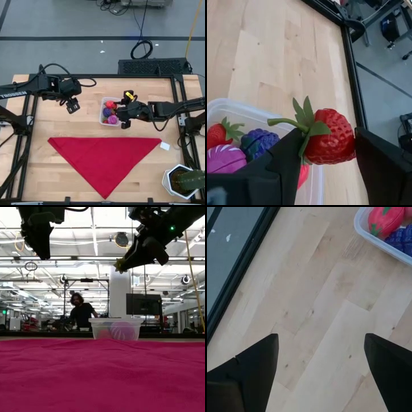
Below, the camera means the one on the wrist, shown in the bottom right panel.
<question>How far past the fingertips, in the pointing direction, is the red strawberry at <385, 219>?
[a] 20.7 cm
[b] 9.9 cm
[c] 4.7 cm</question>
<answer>a</answer>
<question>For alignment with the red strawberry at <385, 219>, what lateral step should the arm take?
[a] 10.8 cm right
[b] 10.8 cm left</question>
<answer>a</answer>
